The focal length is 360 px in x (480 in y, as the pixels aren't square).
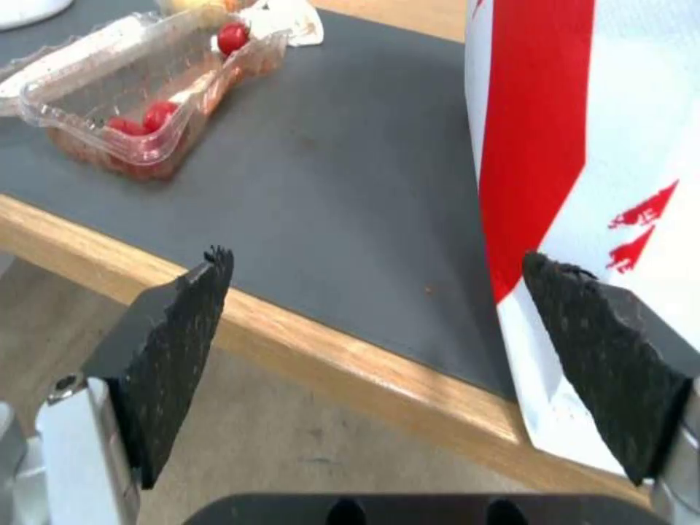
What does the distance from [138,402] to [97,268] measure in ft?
0.536

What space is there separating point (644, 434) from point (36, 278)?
4.950 feet

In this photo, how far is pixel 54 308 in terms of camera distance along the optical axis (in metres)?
1.080

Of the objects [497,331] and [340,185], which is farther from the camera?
[340,185]

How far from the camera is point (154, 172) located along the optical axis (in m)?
0.228

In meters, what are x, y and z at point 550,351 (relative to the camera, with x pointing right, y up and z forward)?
(0.076, -0.025, 0.135)

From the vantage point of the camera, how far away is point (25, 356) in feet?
3.227

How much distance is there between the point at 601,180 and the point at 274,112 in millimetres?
256

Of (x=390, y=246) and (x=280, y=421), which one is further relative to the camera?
(x=280, y=421)

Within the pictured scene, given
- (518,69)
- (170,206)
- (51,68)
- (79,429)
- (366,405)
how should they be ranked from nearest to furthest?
(79,429) → (518,69) → (366,405) → (170,206) → (51,68)

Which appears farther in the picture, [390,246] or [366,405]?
[390,246]

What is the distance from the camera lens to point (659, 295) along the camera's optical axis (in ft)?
0.352

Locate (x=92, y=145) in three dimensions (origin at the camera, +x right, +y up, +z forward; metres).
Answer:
(-0.159, 0.055, 0.217)

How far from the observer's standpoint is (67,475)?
2.37 inches

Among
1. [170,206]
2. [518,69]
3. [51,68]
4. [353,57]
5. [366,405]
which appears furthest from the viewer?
[353,57]

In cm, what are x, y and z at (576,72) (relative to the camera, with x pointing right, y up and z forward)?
(7.0, 4.5, 11.0)

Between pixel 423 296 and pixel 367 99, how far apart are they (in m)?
0.192

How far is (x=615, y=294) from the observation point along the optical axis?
91mm

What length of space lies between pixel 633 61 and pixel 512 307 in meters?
0.078

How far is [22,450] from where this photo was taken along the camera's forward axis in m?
0.068

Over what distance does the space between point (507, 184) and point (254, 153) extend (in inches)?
7.39

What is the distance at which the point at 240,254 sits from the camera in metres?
0.207

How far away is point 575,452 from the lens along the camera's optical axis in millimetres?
138
